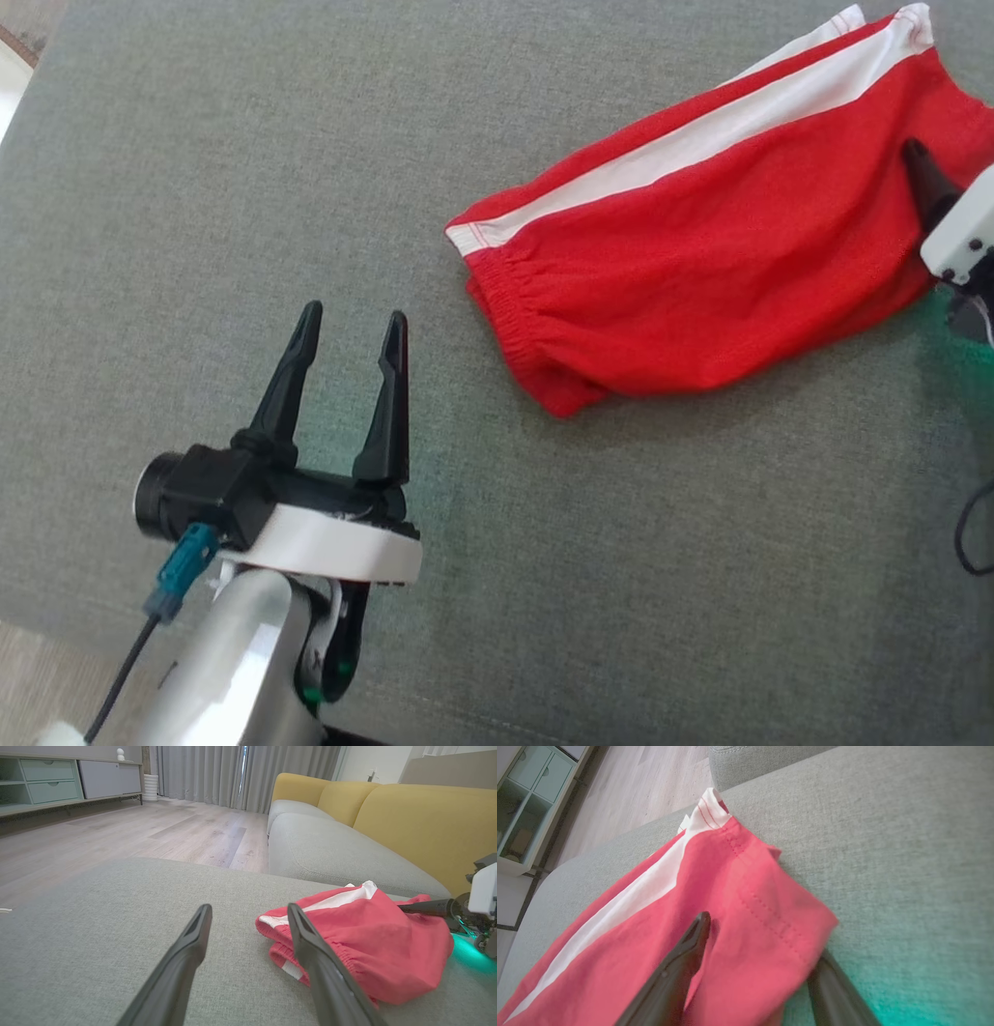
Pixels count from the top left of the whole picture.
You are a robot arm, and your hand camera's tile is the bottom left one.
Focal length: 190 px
### the depth at the sofa seen at x=329, y=847? Answer in a sentence.
It's roughly 68.3 cm from the lens.

### How far off is point x=348, y=803 from whoever took this picture? Tell me briefly.
Somewhere near 156.7 cm.

### I want to know how far point x=146, y=760 is from the camera. Tell me briefly.
Looks like 256.9 cm.

